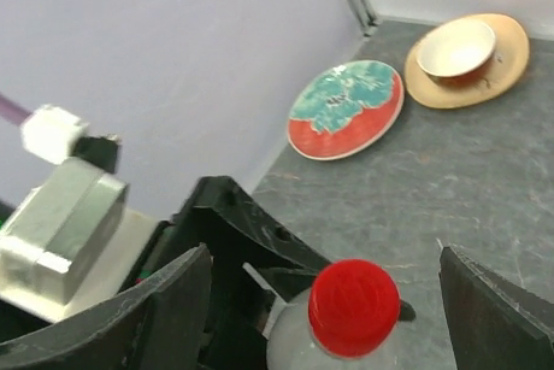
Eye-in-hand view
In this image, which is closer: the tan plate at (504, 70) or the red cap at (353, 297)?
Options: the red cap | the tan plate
the red cap
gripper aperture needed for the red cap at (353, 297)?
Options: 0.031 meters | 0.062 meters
0.031 meters
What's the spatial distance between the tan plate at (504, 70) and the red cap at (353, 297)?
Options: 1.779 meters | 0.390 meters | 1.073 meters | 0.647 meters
0.647 meters
